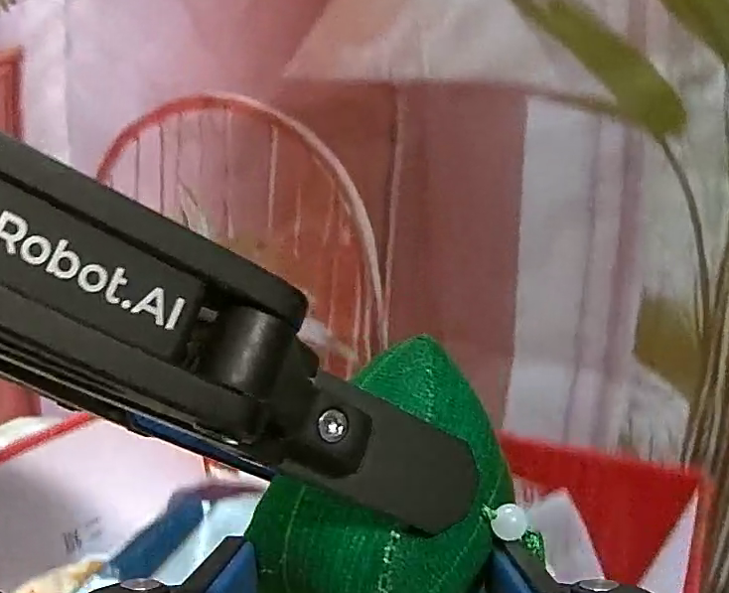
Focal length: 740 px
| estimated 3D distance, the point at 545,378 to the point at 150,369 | 49 cm |
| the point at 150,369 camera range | 9 cm |
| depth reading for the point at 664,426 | 49 cm |
